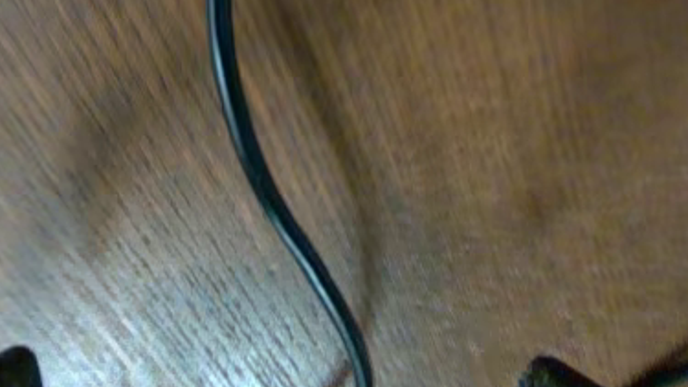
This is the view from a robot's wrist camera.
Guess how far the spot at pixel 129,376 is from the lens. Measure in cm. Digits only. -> 11.9
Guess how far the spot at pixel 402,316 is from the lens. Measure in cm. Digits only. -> 11.8
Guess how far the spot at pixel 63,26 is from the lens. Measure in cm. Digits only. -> 8.5
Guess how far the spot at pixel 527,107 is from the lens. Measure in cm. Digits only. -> 9.9
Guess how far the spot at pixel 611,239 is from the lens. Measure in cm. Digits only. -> 11.3
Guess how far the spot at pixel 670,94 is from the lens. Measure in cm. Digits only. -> 10.0
